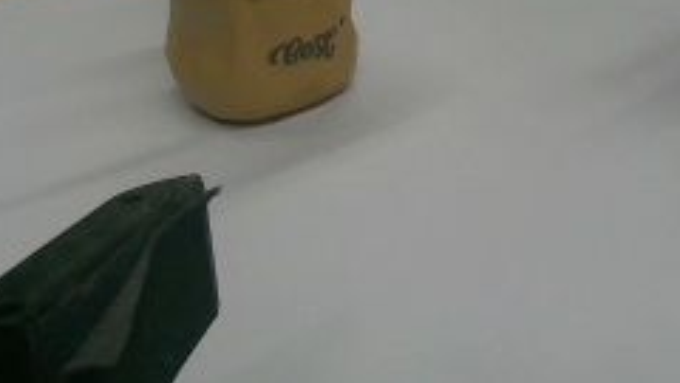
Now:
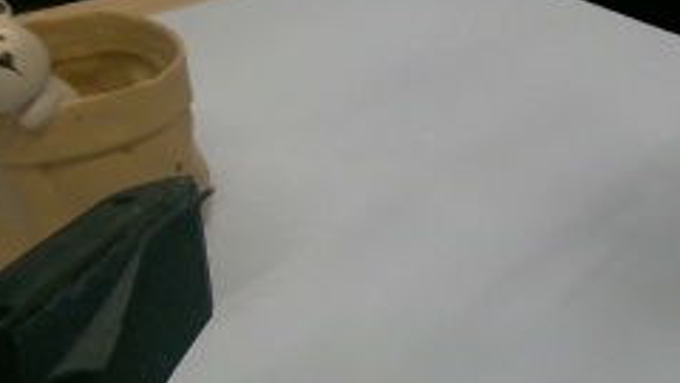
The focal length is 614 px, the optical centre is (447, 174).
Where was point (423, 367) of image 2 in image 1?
[546, 192]
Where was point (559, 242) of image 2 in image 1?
[659, 120]
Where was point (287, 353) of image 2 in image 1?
[430, 174]
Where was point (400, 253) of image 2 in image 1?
[519, 118]
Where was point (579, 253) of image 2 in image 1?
[678, 129]
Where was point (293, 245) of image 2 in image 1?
[425, 106]
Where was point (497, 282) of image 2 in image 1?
[605, 143]
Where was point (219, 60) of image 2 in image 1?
out of view
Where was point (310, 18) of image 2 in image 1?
out of view
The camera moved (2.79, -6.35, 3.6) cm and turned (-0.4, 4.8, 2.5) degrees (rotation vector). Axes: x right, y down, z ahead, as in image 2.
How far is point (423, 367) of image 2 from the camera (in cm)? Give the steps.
Same point in image 1: (546, 192)
Lens distortion: small
With the camera's turn undone = (546, 192) rotated by (0.4, -4.8, -2.5) degrees = (494, 184)
Shift in y = 184 - 367 = -183 px
Pixels from centre = 184 - 174 = 10 px
Depth = (focal length * move down - pixels from centre * move ahead) / shift = (614 * (-6.35) - 10 * 3.6) / (-183) = (-3898.9 - 36) / (-183) = -3934.9 / (-183) = 21.5 cm
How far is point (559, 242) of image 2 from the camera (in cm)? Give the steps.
Same point in image 1: (659, 120)
Lens distortion: small
With the camera's turn undone = (659, 120) rotated by (0.4, -4.8, -2.5) degrees = (600, 109)
Shift in y = 109 - 242 = -133 px
Pixels from centre = 109 - 174 = -65 px
Depth = (focal length * move down - pixels from centre * move ahead) / shift = (614 * (-6.35) - (-65) * 3.6) / (-133) = (-3898.9 - (-234)) / (-133) = -3664.9 / (-133) = 27.6 cm
